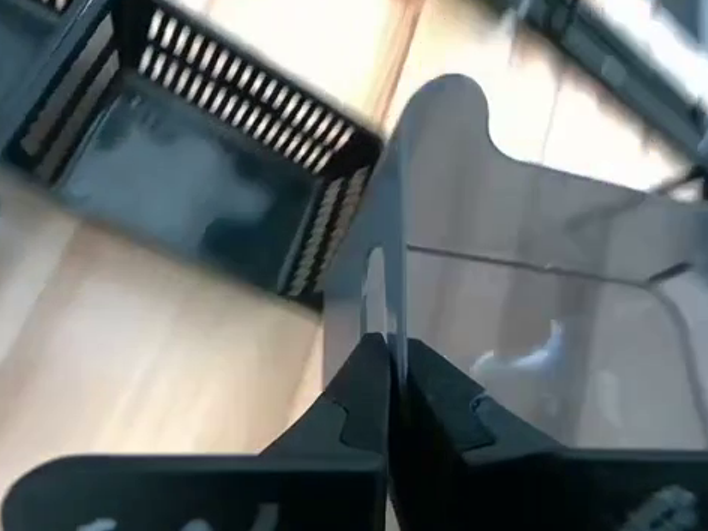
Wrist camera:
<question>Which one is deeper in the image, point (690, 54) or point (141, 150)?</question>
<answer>point (690, 54)</answer>
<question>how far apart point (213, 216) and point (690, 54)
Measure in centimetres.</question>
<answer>63.9 centimetres</answer>
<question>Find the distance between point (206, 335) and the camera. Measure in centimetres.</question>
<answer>25.1 centimetres</answer>
